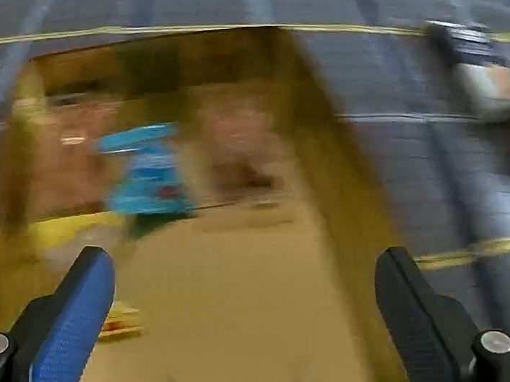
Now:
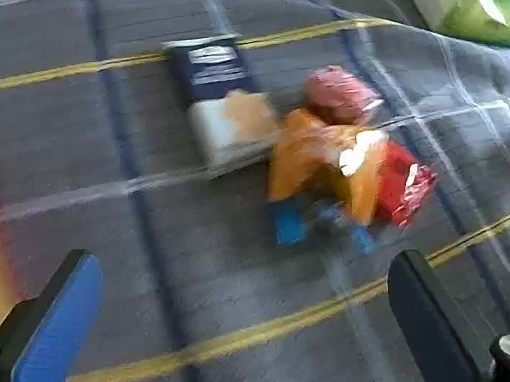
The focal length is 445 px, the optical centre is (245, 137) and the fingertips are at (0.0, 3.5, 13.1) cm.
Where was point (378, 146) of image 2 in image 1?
out of view
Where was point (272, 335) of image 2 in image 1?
out of view
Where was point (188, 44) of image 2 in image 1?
[447, 24]
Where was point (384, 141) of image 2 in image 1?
out of view
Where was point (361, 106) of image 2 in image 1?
out of view
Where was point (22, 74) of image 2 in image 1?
[308, 23]
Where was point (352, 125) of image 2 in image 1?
out of view
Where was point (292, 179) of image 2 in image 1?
out of view
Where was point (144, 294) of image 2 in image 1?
[440, 200]
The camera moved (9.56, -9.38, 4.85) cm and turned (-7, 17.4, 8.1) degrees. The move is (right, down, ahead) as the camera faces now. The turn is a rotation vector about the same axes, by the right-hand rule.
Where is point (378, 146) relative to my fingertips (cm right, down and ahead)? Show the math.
Match in image 1: out of view, so can't triangulate
Estimated depth ≈ 29.0 cm
Right of the camera ≈ 8.9 cm
Down from the camera ≈ 0.6 cm
Offset = (right, down, depth) − fingertips = (8.9, 0.6, 29.0) − (0.0, 3.5, 13.1) = (8.9, -2.9, 15.9) cm
Between the fingers? no
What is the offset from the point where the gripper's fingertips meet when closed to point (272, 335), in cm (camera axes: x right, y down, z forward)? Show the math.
Match in image 1: out of view, so can't triangulate
Estimated depth ≈ 23.1 cm
Right of the camera ≈ 1.5 cm
Down from the camera ≈ 11.0 cm
Offset = (right, down, depth) − fingertips = (1.5, 11.0, 23.1) − (0.0, 3.5, 13.1) = (1.5, 7.5, 10.0) cm
Between the fingers? no
